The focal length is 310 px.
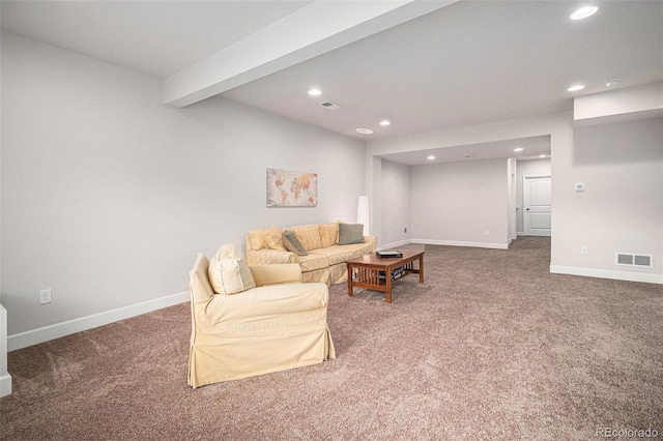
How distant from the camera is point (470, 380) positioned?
209 centimetres

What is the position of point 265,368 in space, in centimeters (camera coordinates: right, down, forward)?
(-47, 105, 222)

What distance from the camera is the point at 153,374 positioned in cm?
223

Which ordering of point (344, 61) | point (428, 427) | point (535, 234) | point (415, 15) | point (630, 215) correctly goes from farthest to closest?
point (535, 234), point (630, 215), point (344, 61), point (415, 15), point (428, 427)

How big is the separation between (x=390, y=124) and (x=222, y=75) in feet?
11.3

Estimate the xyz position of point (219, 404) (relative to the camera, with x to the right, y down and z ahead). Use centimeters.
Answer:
(-67, 110, 188)

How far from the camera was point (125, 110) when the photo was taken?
11.0ft

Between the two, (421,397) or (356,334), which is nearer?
(421,397)

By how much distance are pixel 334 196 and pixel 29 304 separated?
15.0ft

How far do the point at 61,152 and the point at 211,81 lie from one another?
154cm

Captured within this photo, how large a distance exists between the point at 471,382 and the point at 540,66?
10.8ft

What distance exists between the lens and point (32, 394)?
6.56 feet

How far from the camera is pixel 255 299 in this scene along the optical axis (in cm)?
215

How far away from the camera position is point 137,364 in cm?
237

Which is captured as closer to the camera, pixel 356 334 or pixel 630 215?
pixel 356 334

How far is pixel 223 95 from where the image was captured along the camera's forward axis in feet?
13.8

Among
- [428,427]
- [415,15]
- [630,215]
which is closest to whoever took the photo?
[428,427]

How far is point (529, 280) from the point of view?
15.7 ft

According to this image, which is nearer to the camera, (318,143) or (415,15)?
(415,15)

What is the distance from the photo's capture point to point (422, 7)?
1.91 meters

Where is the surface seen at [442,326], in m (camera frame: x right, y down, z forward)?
(1.07, 1.02, 3.01)

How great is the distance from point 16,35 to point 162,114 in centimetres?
126

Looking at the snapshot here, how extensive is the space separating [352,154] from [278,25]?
4357mm
